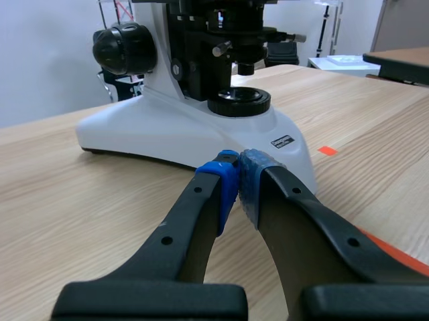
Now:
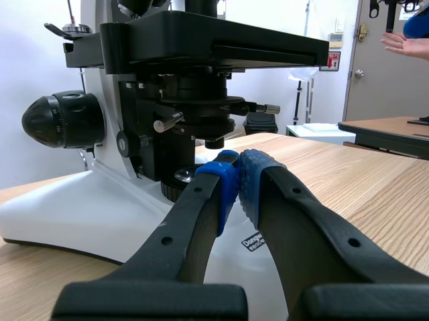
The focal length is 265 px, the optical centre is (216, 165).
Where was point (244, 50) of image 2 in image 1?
out of view
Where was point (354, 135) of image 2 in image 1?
[378, 67]
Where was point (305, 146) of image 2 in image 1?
[326, 77]
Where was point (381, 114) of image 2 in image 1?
[416, 44]
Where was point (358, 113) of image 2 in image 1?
[389, 43]
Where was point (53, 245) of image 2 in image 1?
[122, 152]
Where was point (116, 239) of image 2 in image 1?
[174, 144]
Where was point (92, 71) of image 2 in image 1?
[144, 5]
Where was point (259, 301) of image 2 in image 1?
hidden
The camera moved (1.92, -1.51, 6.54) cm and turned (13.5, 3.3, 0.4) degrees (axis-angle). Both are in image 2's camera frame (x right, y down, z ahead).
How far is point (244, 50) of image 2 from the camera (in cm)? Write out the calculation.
Same point in image 1: out of view, so can't triangulate
Depth: about 13.0 cm
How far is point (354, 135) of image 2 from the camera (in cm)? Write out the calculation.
Same point in image 1: (378, 67)
Lens distortion: small
Corrected for the turn = (378, 67) rotated by (-13.5, -3.3, -0.4) degrees = (349, 134)
Shift in x = 349 - 354 = -5 px, too small to triangulate
Depth: about 111.5 cm
